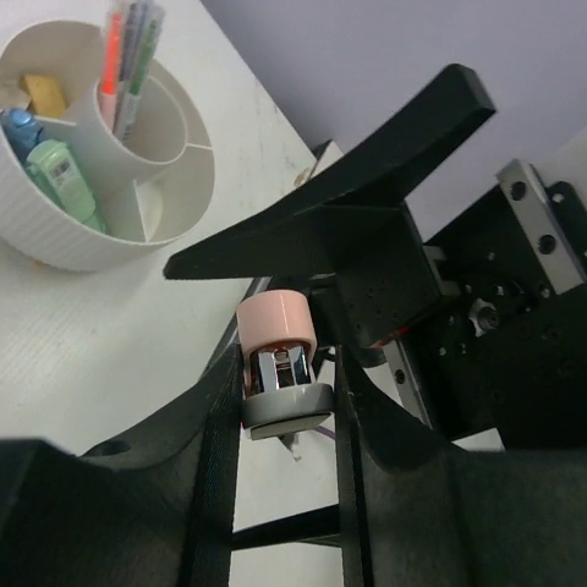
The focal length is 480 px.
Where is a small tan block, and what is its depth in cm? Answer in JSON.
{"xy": [43, 92], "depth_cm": 32.0}
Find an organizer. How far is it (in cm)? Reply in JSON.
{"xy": [38, 232], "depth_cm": 28.2}
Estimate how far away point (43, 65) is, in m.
0.312
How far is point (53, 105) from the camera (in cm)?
32.5
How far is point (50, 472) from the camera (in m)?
0.037
